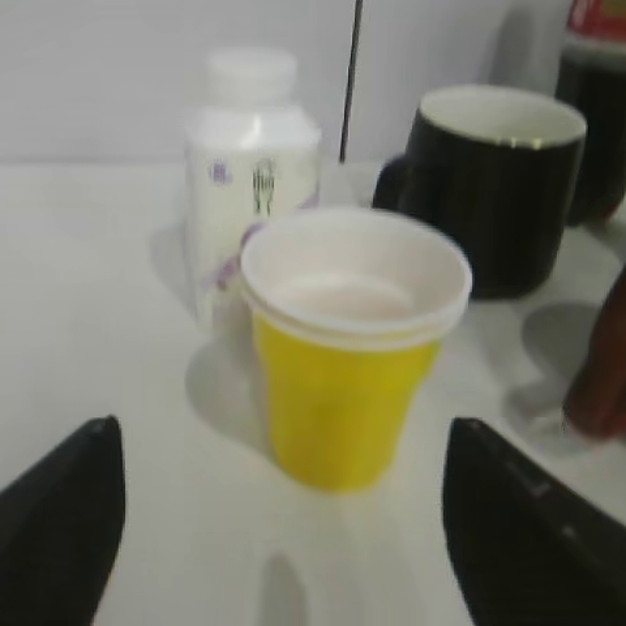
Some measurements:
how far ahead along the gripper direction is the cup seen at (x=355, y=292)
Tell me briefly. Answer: Still 11.8 cm.
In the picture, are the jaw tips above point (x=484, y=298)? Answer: No.
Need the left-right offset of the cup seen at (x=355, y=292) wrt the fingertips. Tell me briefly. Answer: Roughly 2.8 cm right for the cup seen at (x=355, y=292).
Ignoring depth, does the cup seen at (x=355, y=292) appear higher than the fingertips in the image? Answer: Yes.
